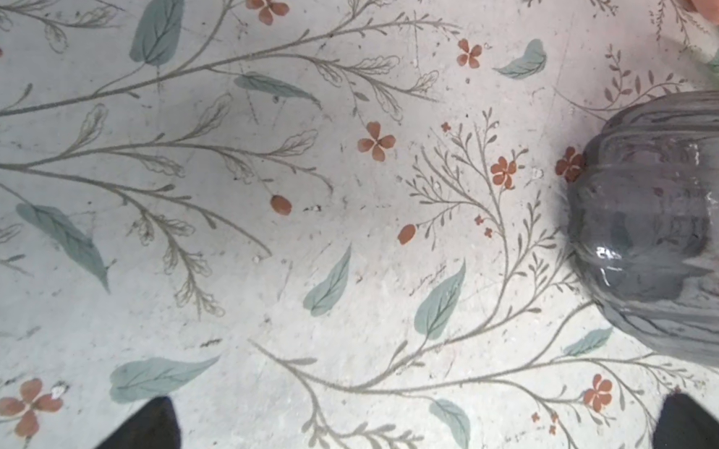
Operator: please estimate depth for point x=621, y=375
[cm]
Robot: Somewhere near 22.4 centimeters.
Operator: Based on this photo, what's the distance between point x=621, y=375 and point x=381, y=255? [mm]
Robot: Straight line: 129 millimeters.
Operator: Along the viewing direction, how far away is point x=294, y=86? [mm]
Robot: Estimated at 180 millimeters.
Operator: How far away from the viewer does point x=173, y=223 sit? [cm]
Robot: The camera is 17.4 centimeters from point x=173, y=223.
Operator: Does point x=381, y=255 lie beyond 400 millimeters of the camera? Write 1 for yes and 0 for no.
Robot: 0
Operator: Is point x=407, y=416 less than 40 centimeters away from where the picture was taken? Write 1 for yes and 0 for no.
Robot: 1
